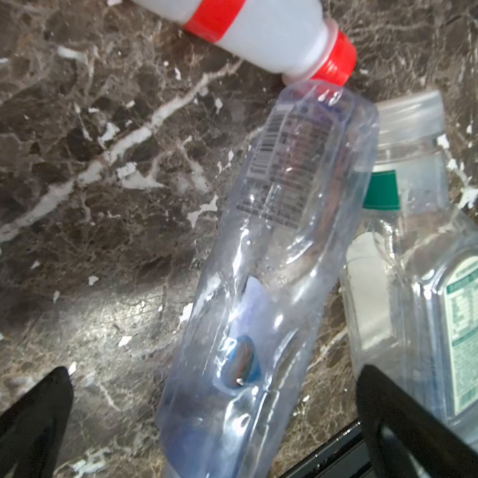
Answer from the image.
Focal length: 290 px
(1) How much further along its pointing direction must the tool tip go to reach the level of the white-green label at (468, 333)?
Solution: Estimated 0.038m.
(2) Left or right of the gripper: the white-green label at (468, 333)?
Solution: Right, as far as I can tell.
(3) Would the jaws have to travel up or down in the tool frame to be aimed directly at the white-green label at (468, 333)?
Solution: Shift down.
